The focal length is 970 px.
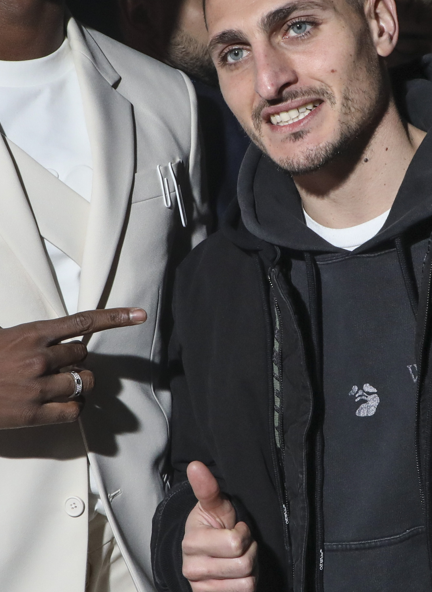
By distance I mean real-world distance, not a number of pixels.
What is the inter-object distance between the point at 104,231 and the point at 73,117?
29 cm

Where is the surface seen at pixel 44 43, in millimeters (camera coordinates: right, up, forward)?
(-333, 491, 1858)

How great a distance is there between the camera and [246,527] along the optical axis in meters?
1.59

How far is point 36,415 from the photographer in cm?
149

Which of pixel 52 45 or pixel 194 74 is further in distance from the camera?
pixel 194 74

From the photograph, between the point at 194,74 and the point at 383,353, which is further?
the point at 194,74

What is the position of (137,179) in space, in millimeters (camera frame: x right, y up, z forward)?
(-151, 223, 1850)

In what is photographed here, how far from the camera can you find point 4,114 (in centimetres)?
179

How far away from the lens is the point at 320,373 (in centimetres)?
170

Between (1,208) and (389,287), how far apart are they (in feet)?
2.22

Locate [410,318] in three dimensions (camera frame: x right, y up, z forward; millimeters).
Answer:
(328, -37, 1653)

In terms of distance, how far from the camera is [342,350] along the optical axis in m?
1.69

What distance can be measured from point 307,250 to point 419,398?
1.09 ft

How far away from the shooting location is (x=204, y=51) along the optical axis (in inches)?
106

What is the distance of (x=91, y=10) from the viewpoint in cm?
381

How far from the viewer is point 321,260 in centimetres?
176

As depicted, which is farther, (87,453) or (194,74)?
(194,74)

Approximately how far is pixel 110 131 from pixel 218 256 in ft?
1.03

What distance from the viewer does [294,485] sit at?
167 cm

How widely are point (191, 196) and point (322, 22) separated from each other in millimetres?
447

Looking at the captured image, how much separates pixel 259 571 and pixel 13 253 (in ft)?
2.28
